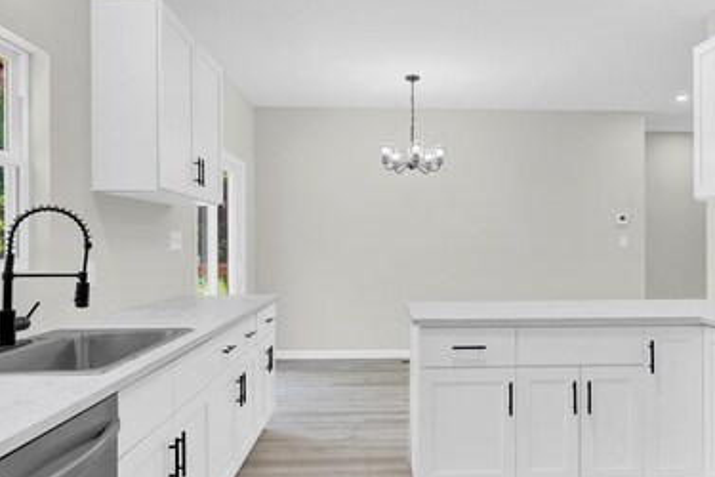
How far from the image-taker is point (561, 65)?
5.34m

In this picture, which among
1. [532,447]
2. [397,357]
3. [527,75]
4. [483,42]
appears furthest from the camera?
[397,357]

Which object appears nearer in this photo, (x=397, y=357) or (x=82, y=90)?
(x=82, y=90)

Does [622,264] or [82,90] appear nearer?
[82,90]

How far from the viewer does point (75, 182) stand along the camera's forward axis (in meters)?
2.99

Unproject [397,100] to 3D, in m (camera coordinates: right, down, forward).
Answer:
(0.43, -1.42, 6.63)

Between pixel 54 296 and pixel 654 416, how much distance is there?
2.66 metres

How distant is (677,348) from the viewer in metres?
2.82

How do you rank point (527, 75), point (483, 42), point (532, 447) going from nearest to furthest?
point (532, 447) < point (483, 42) < point (527, 75)

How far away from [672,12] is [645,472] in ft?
9.68

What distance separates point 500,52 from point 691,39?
141 centimetres

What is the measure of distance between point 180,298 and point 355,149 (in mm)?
3301

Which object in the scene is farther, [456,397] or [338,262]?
[338,262]

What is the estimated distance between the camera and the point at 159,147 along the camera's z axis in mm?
3122

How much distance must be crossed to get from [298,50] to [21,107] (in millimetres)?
2673

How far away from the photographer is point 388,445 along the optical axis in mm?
3869

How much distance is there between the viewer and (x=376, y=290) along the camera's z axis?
7014mm

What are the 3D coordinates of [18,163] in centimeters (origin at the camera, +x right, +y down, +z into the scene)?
(-131, -29, 268)

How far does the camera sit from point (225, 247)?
6457 mm

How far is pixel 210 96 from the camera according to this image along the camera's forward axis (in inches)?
157

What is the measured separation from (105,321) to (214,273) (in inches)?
129

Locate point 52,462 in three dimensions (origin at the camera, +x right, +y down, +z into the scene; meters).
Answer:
(-0.62, 0.46, 1.36)

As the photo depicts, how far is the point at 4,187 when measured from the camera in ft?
8.66
